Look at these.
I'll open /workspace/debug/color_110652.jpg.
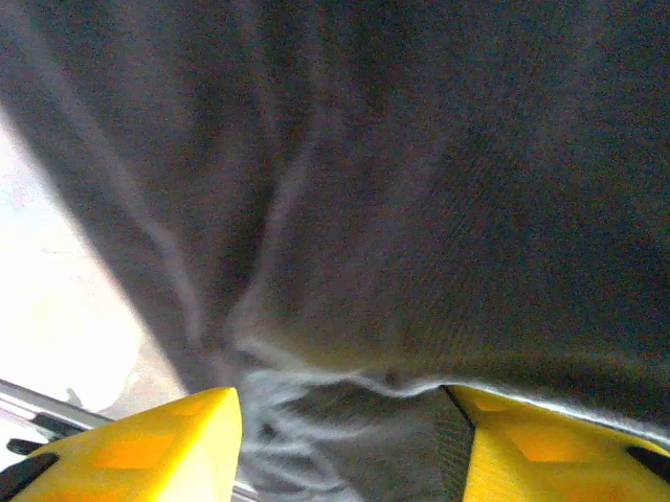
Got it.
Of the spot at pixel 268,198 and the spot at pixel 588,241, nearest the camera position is the spot at pixel 588,241.
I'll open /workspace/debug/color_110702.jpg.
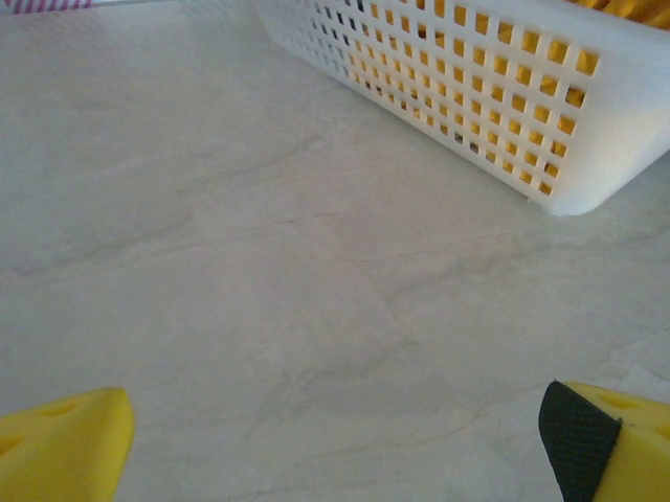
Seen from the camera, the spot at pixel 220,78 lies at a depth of 12in.
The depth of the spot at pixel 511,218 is 8in.
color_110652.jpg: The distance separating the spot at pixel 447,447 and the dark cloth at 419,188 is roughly 2in.
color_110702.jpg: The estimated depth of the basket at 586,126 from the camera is 6in.
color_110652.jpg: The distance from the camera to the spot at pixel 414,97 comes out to 3in.
